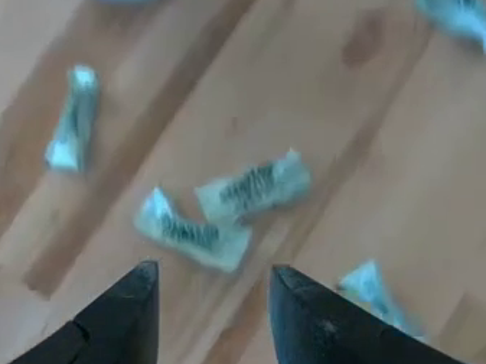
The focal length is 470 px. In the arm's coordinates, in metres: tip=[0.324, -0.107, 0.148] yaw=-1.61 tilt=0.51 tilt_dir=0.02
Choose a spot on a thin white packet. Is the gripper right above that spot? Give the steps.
Thin white packet: pixel (214, 244)
Where the gripper would land: (205, 287)
Gap right in the picture: about 0.005 m
Gap up in the picture: about 0.023 m
Picture right, in the arm's axes = (cos(yaw), sin(yaw)) = (cos(-1.61), sin(-1.61)) = (-0.039, -0.999)
Picture up, in the arm's axes = (-sin(yaw), cos(yaw)) = (0.999, -0.039)
Move = gap right * picture right + gap up * picture up = 0.005 * (-0.039, -0.999) + 0.023 * (0.999, -0.039) = (0.023, -0.006) m
Target = tip + move = (0.324, -0.107) + (0.023, -0.006) = (0.347, -0.113) m
Distance to move = sqrt(0.023^2 + (-0.006)^2) = 0.024 m
Lined up (within 0.02 m)? 0.024 >= 0.02, so no
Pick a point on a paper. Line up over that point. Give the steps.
Paper: pixel (67, 150)
Where the gripper would land: (205, 287)
Gap right in the picture: about -0.078 m
Gap up in the picture: about 0.077 m
Picture right, in the arm's axes = (cos(yaw), sin(yaw)) = (cos(-1.61), sin(-1.61)) = (-0.039, -0.999)
Picture up, in the arm's axes = (-sin(yaw), cos(yaw)) = (0.999, -0.039)
Move = gap right * picture right + gap up * picture up = -0.078 * (-0.039, -0.999) + 0.077 * (0.999, -0.039) = (0.080, 0.075) m
Target = tip + move = (0.324, -0.107) + (0.080, 0.075) = (0.404, -0.032) m
Distance to move = sqrt(0.080^2 + 0.075^2) = 0.110 m
Lined up before the move (within 0.02 m)? 0.110 >= 0.02, so no
